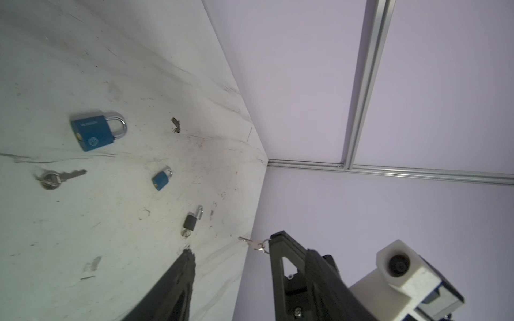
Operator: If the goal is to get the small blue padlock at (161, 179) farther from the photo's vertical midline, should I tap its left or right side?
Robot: Right.
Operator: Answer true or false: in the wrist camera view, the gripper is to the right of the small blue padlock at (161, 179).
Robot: True.
